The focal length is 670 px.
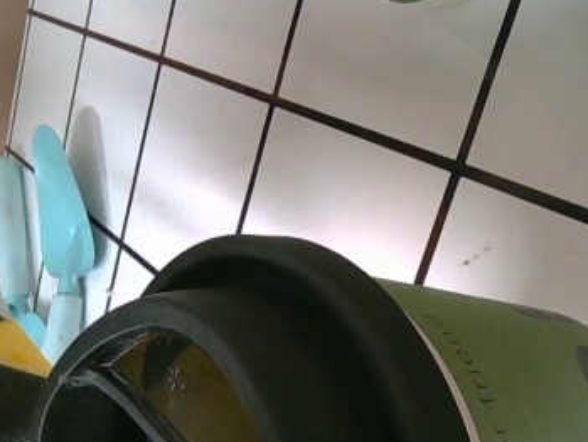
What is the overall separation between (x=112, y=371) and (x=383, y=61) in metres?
0.16

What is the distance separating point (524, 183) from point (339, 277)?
0.12 metres

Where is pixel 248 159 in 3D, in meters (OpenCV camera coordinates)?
(-0.019, -0.026, 0.290)

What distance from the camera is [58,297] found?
15.61 inches

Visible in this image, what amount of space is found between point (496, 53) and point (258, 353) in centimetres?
15.0

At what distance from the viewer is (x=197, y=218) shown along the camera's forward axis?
31.7cm

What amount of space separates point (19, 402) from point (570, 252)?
14.1cm

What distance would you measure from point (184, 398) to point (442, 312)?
43 mm

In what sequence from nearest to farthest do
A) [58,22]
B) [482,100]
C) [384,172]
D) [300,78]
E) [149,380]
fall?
1. [149,380]
2. [482,100]
3. [384,172]
4. [300,78]
5. [58,22]

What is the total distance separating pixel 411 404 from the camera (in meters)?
0.08

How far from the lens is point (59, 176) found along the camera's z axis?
1.292ft

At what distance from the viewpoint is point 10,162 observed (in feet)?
1.61

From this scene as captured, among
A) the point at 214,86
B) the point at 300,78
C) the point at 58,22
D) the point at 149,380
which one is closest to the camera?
the point at 149,380

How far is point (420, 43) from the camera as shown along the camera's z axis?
8.75 inches

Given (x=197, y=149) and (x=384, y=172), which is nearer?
(x=384, y=172)

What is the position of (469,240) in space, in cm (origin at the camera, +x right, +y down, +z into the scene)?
(5.4, 0.6, 20.0)

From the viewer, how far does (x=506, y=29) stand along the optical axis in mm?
198

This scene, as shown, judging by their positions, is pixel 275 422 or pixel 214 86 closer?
pixel 275 422

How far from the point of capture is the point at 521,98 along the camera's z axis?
0.19m

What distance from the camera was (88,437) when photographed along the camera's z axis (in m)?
0.11

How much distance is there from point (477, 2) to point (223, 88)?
135mm

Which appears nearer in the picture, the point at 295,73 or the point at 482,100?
the point at 482,100

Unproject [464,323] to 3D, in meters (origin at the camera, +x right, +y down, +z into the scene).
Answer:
(0.028, 0.017, 0.108)
